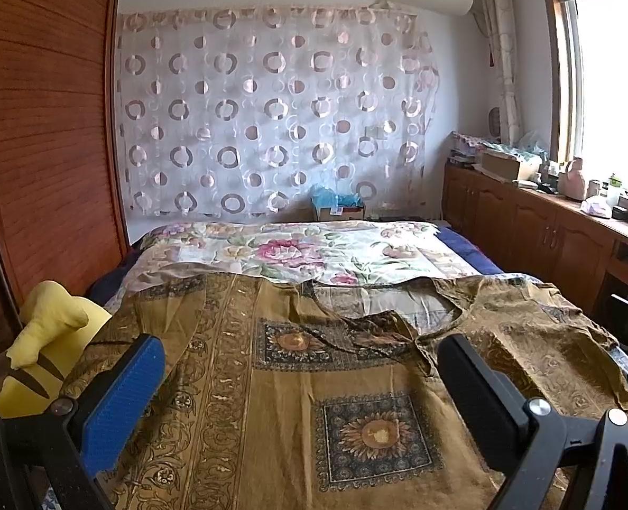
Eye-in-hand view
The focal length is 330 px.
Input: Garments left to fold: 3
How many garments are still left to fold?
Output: 3 garments
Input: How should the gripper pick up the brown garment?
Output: Pinch an edge and lift gently.
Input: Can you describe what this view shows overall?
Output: A brown patterned garment is spread out in front of the gripper, with floral bedding behind it. A sheer curtain with circles hangs on the far wall, and a long wooden cabinet with assorted items on top runs along the right side. A yellow plush toy sits at the left, next to a reddish-brown wood panel.
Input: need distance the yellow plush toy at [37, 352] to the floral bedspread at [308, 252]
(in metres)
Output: The distance from the yellow plush toy at [37, 352] to the floral bedspread at [308, 252] is 0.97 metres.
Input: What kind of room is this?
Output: It looks like a bedroom.
